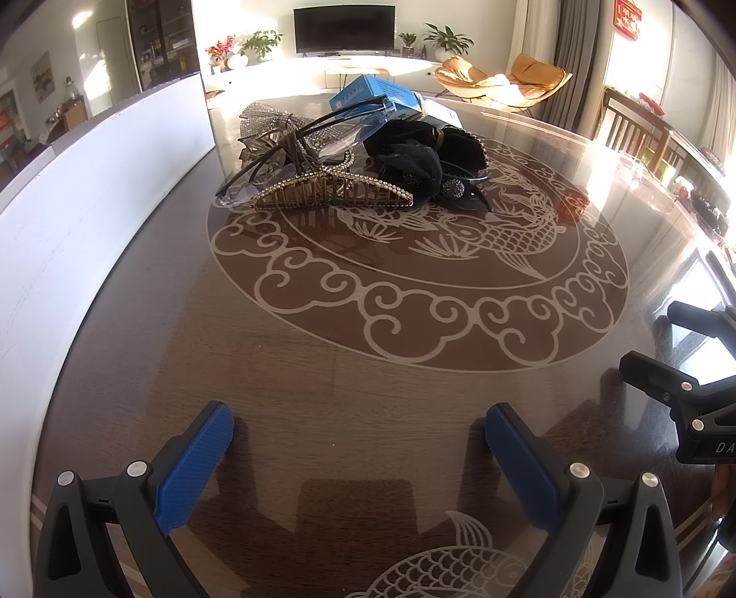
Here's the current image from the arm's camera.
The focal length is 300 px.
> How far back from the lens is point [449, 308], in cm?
14.9 cm.
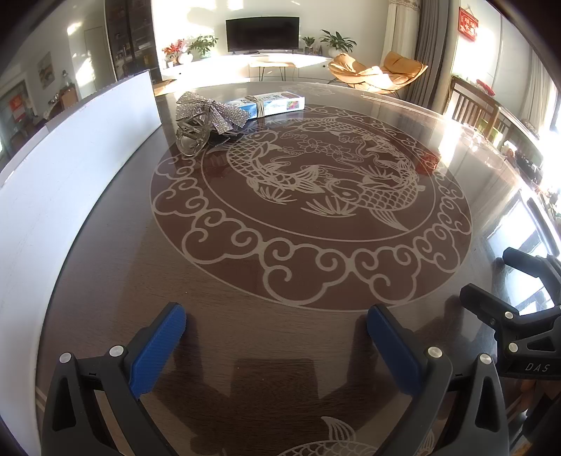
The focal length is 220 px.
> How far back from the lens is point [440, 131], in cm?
31.2 cm.
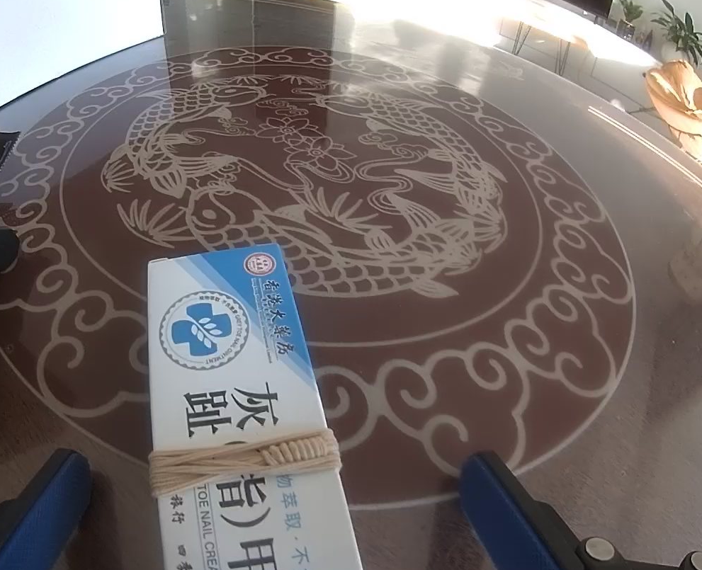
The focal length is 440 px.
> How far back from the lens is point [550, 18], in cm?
203.7 cm.
